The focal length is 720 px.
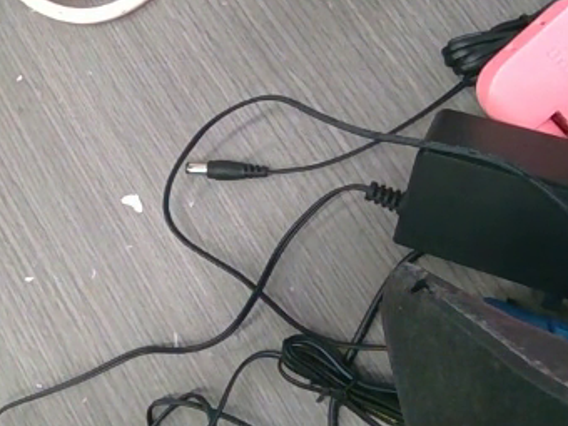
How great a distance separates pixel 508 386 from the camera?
9.9cm

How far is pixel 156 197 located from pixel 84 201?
3.5 cm

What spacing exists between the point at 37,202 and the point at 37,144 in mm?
27

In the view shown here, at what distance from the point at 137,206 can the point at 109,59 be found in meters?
0.068

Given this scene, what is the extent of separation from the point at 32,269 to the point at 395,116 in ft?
0.577

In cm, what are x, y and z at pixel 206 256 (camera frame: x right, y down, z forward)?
(-3.3, 1.8, 30.1)

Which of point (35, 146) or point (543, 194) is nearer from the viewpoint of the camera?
point (543, 194)

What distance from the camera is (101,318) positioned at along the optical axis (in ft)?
1.049

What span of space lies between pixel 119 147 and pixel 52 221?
0.047 m

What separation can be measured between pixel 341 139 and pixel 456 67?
0.053m

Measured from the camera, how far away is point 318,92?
0.304 meters

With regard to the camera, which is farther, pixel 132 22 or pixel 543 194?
pixel 132 22

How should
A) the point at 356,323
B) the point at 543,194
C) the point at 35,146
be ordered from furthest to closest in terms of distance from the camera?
the point at 35,146, the point at 356,323, the point at 543,194

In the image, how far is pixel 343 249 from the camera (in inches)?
11.91

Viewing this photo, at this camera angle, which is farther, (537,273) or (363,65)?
(363,65)

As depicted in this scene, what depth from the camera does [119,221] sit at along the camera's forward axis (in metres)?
0.319

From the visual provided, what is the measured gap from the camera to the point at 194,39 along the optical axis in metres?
0.313

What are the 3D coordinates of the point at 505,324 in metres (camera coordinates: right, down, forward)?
(0.032, 0.016, 0.111)

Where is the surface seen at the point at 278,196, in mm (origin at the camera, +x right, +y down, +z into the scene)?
(-4, -7, 307)

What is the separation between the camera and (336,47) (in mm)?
303

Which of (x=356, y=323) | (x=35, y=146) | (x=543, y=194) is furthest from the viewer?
(x=35, y=146)

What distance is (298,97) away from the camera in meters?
0.306

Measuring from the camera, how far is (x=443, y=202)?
257 mm
